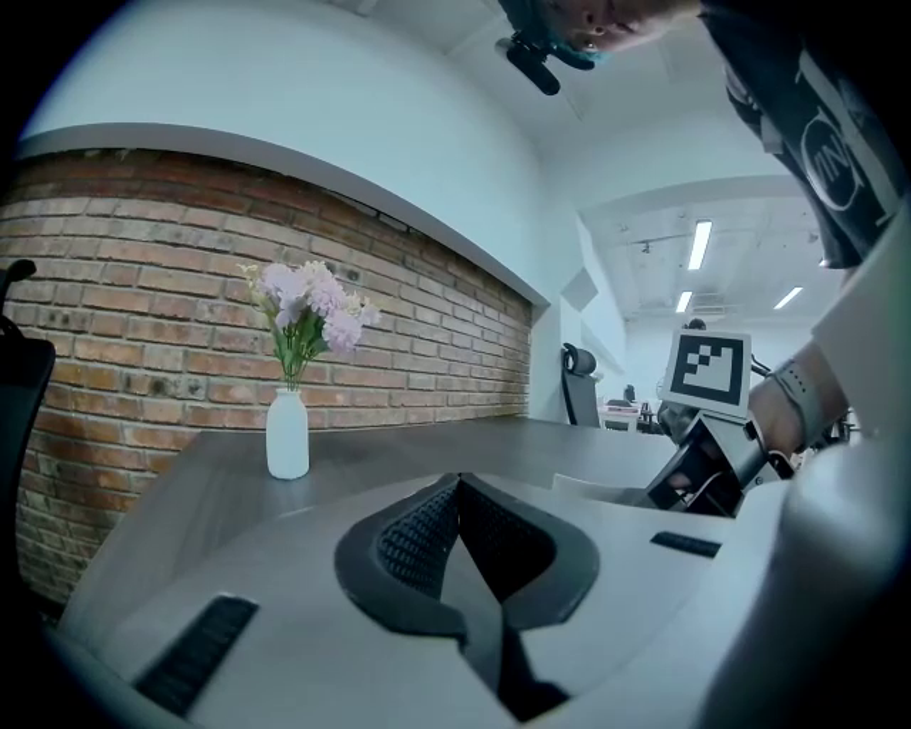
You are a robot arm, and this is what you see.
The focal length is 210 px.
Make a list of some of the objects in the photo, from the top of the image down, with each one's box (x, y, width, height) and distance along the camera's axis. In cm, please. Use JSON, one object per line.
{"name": "purple flower bouquet", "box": [241, 262, 139, 130], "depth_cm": 21.4}
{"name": "black office chair", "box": [561, 343, 40, 84], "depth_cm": 104.2}
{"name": "white vase", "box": [266, 389, 43, 91], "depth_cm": 25.0}

